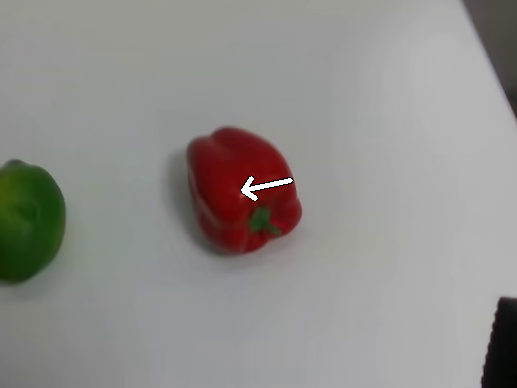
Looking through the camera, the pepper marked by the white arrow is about 17.0 inches away.
